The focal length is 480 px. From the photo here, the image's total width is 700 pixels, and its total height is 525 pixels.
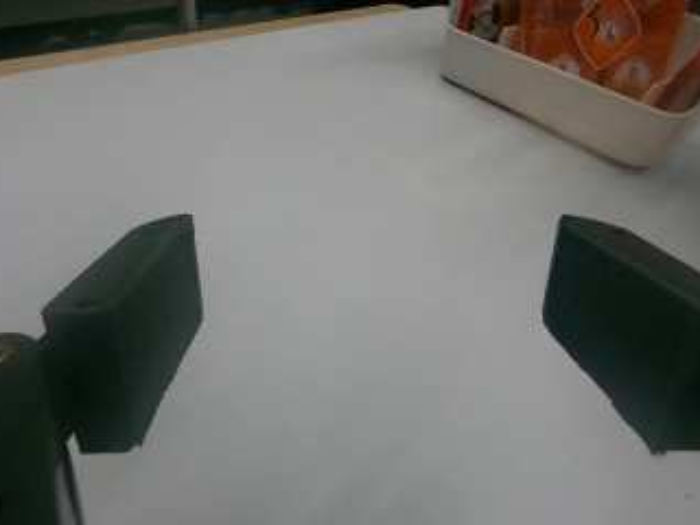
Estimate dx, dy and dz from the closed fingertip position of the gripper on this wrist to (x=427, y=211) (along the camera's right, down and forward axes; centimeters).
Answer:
(4.6, -2.8, 19.8)

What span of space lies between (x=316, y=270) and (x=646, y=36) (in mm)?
367

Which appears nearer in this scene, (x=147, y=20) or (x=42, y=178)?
(x=42, y=178)

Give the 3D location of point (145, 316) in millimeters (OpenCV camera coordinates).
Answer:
(-33, 9, 77)

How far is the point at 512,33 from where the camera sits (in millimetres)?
418

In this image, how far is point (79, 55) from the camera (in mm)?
416

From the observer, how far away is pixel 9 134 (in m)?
0.296

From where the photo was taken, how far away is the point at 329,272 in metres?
0.251

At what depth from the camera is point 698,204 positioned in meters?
0.367

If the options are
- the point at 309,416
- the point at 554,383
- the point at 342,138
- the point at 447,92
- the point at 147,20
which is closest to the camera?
the point at 309,416

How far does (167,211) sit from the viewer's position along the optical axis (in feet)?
0.874

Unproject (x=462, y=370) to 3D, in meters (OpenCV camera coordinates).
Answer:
(0.051, 0.050, 0.218)

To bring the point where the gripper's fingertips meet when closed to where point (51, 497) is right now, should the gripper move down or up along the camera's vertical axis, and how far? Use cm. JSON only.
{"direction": "down", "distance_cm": 2.8}

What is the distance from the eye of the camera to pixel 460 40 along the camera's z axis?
0.431 meters

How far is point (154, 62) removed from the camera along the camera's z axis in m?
0.404

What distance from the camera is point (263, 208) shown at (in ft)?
0.922

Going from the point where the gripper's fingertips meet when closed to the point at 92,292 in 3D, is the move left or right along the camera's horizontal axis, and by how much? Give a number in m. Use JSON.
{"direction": "left", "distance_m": 0.042}

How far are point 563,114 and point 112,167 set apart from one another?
34.7 centimetres

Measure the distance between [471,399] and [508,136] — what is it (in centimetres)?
27.0

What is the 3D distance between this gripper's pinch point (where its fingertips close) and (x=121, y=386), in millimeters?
58

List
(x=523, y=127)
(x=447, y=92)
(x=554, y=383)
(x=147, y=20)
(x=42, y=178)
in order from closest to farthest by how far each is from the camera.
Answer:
(x=554, y=383) → (x=42, y=178) → (x=523, y=127) → (x=447, y=92) → (x=147, y=20)

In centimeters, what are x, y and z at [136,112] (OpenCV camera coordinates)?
(-15.4, -10.8, 33.9)

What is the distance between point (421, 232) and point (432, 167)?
0.260 ft

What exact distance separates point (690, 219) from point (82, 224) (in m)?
0.404

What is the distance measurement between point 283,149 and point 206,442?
21.6 centimetres

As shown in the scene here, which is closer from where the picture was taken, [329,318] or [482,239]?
[329,318]

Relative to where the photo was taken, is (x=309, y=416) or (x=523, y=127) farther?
(x=523, y=127)
